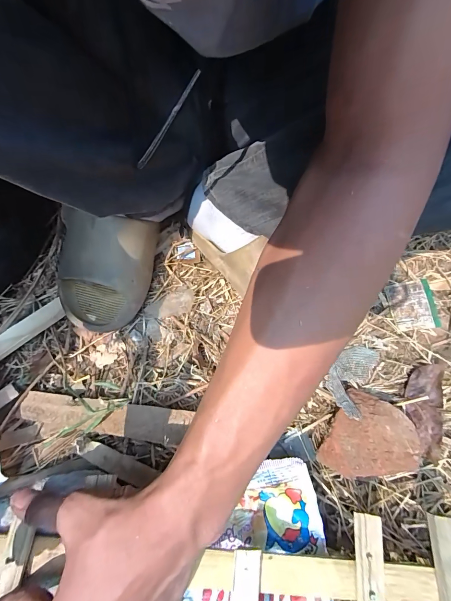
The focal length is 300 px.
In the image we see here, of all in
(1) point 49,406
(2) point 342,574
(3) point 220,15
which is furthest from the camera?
(1) point 49,406

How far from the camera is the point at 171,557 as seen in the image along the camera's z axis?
0.586ft

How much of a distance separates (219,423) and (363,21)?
19.9cm

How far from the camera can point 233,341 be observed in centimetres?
18.9

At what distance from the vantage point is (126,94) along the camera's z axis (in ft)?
0.823

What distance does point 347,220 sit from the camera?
15.3 cm

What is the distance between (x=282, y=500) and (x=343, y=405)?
104 mm

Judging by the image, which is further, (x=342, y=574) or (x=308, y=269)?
(x=342, y=574)

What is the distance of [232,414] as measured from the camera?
0.174 meters

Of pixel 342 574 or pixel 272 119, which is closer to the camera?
pixel 342 574

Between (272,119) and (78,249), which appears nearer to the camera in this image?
(272,119)

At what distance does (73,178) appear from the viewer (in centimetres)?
23.4

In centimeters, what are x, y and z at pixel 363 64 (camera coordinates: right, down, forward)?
(5.7, -9.8, 12.4)

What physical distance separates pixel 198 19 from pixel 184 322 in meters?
0.301

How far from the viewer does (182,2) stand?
0.469 ft

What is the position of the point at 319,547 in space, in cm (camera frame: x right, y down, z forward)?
(7.7, 20.1, 24.4)

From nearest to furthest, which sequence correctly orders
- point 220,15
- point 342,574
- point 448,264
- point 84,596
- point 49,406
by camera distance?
point 220,15 → point 84,596 → point 342,574 → point 49,406 → point 448,264

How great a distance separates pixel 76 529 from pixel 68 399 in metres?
0.175

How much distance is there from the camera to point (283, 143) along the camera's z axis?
0.289m

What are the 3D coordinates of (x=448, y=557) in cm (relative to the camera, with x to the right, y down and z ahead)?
(16.1, 18.6, 21.6)

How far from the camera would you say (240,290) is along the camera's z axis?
38.5cm

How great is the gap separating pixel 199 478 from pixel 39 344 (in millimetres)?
329

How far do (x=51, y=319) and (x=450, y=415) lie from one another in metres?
0.484
